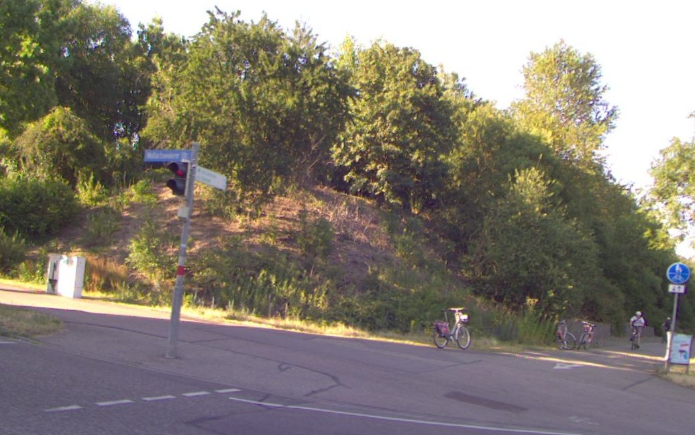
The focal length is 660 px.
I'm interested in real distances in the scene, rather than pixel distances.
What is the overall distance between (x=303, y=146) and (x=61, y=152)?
11.5 m

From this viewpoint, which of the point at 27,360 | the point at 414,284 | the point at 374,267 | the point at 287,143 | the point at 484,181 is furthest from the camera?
the point at 484,181

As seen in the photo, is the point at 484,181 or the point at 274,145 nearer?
the point at 274,145

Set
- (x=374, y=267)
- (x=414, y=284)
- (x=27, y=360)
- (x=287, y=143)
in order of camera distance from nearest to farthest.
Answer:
(x=27, y=360) → (x=374, y=267) → (x=414, y=284) → (x=287, y=143)

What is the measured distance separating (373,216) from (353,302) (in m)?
13.8

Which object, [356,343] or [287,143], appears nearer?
[356,343]

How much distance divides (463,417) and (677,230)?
17042 mm

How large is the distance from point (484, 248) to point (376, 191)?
7.86 metres

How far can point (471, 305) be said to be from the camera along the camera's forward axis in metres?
25.4

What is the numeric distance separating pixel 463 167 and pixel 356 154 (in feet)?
26.5

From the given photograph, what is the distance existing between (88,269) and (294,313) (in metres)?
6.94

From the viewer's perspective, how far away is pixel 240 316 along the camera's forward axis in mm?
18264

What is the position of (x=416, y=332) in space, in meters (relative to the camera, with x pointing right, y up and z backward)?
(2.14, -3.44, -20.51)

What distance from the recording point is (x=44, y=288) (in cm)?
1969

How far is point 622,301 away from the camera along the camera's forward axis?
177 feet

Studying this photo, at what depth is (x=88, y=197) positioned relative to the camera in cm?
2779

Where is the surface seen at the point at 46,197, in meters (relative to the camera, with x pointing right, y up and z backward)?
(-11.84, 0.78, -25.51)

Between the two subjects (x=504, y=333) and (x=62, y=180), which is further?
(x=62, y=180)

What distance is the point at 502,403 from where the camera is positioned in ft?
36.3

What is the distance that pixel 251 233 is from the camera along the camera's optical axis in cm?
2532

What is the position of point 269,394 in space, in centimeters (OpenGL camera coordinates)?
(-110, -240, -913)

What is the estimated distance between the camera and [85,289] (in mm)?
21176

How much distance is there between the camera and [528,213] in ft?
101
